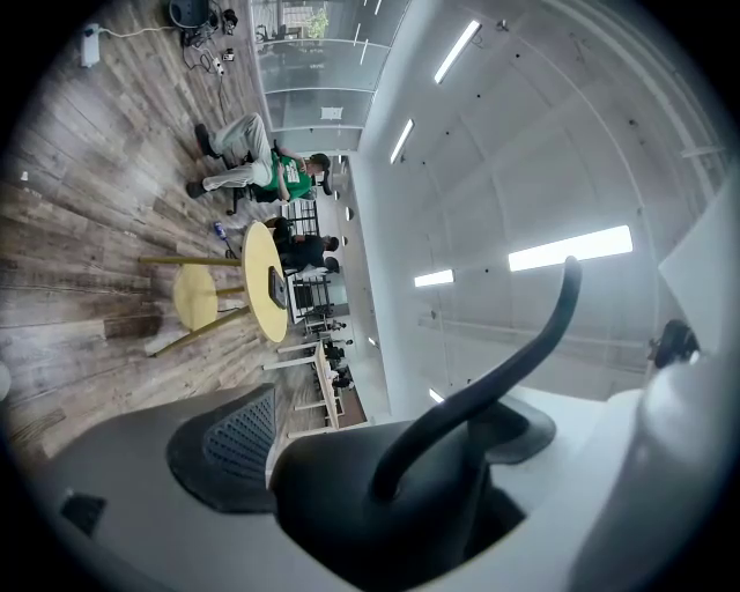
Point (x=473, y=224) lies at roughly 315 cm from the camera.
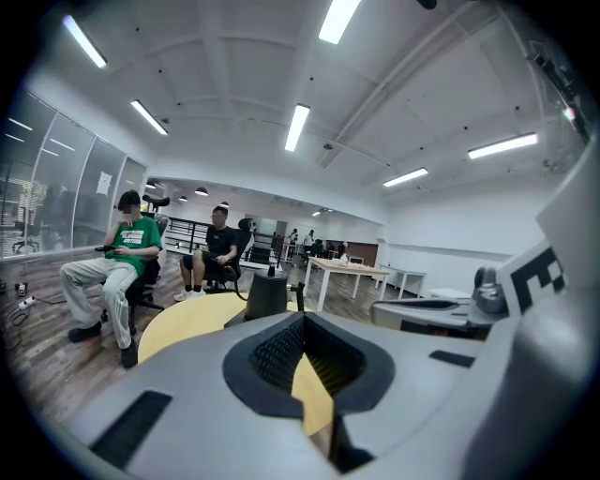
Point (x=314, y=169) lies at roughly 441 cm from the camera.
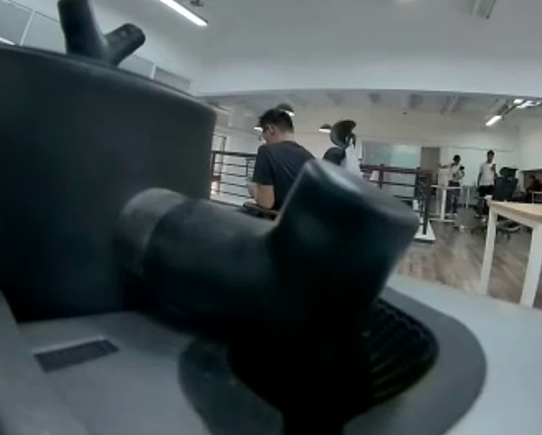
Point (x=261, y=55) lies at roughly 435 cm from the camera.
